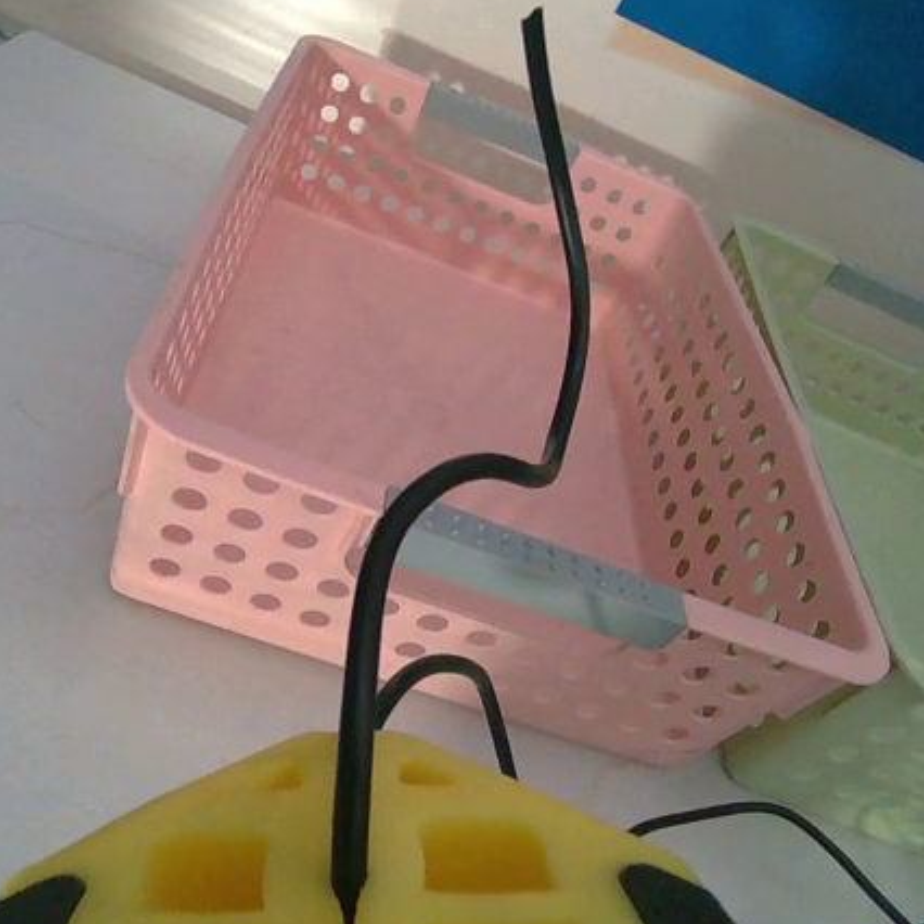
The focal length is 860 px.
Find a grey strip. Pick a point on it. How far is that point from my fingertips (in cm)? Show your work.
Where the fingertips would meet: at (353, 780), depth ≈ 9.4 cm
Grey strip: at (484, 556), depth ≈ 19.4 cm
Forward = object depth - fingertip depth = 19.4 - 9.4 = 10.0 cm
Right of the fingertips ≈ 3.1 cm
Down from the fingertips ≈ -1.4 cm
Distance = √(forward² + right² + down²) = √(10.0² + 3.1² + (-1.4)²) = 10.6 cm
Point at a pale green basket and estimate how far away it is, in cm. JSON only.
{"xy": [909, 387], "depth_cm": 46.8}
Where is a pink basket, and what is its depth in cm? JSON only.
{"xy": [354, 332], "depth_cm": 38.0}
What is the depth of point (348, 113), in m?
0.411
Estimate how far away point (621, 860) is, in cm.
6.5
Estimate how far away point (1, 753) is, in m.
0.209
